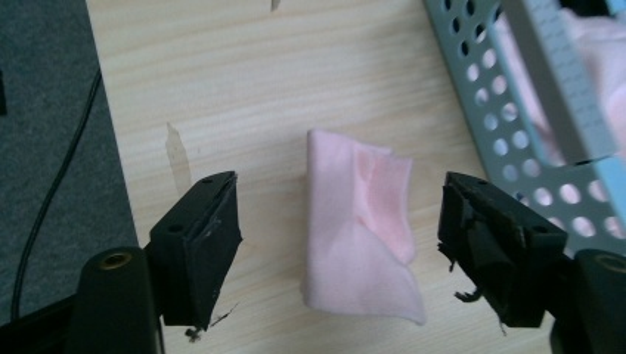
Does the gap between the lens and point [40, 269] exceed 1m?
Nope.
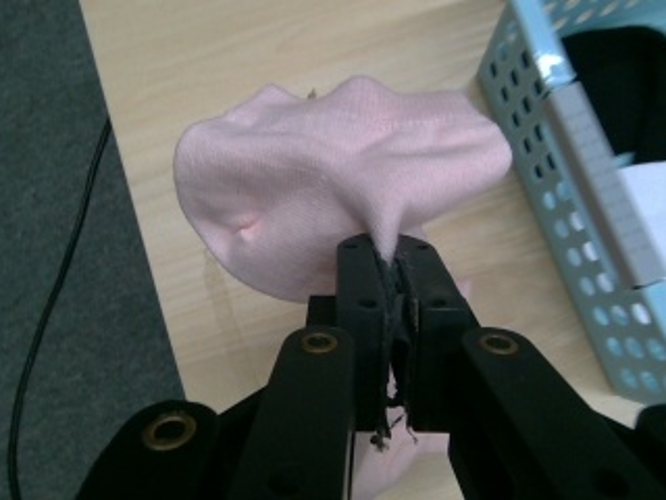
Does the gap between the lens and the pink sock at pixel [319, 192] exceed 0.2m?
Nope.
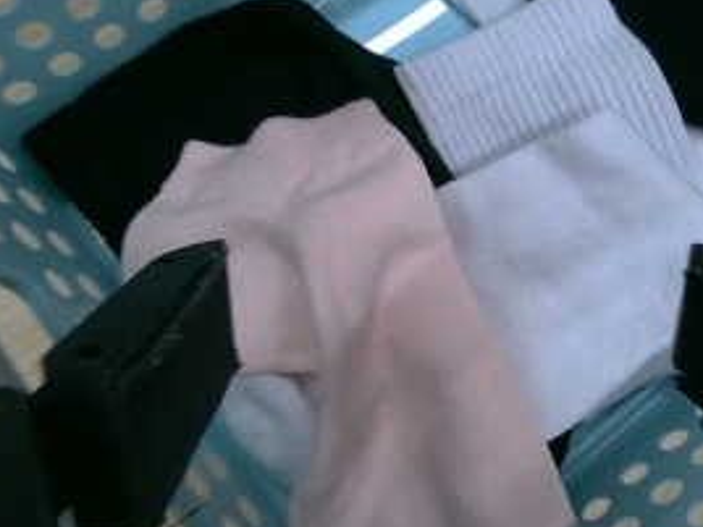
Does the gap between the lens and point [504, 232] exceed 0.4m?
Nope.
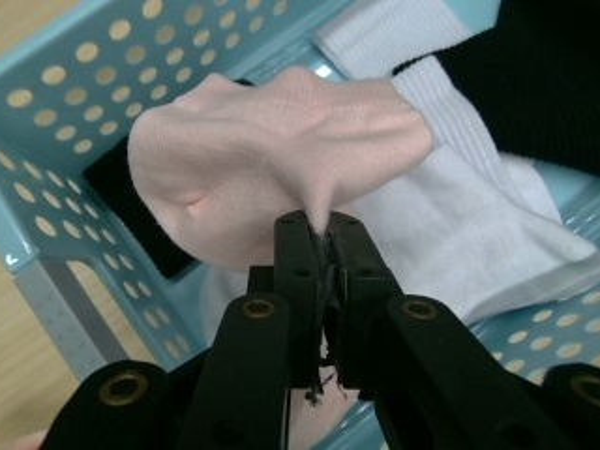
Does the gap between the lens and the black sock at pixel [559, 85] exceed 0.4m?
Nope.
